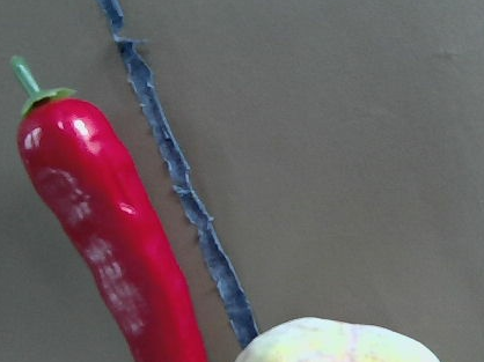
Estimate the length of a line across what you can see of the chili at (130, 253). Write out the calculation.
Physical size ≈ 2.9 cm
Edges: (92, 271), (166, 237)
Apparent size = √((166 - 92)² + (271 - 237)²) = 81 px
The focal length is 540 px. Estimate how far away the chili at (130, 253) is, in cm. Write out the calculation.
Distance from the camera = focal length × physical size / apparent size = 540 × 2.9 / 81 = 19.3 cm
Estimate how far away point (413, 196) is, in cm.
19.9
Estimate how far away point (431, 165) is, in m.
0.20
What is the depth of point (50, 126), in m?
0.18
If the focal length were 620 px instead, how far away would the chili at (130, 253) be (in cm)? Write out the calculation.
Distance from the camera = focal length × physical size / apparent size = 620 × 2.9 / 81 = 22.2 cm
